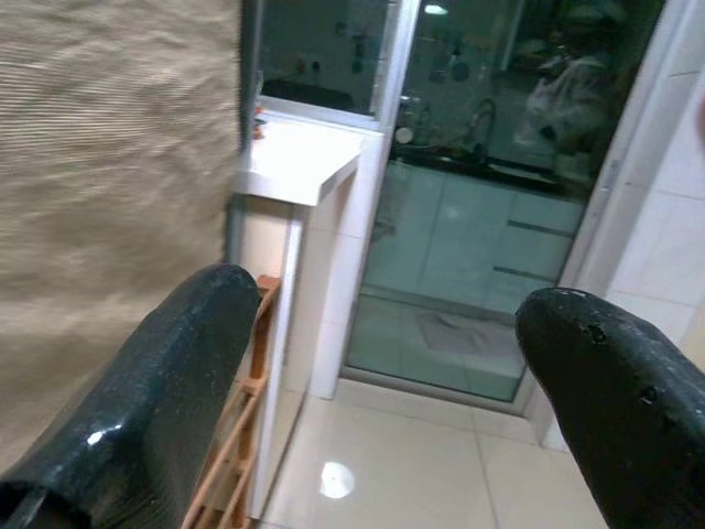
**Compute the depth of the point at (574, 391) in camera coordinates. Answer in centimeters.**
8.5 cm.

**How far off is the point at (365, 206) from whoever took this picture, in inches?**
I'd estimate 45.5 in.

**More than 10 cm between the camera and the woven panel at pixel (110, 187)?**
yes

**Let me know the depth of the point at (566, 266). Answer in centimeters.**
The camera is 127.4 cm from the point at (566, 266).

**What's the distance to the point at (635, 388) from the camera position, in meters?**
It's 0.066 m away.

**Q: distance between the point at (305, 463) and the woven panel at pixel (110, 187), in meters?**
About 1.010 m, straight-line.

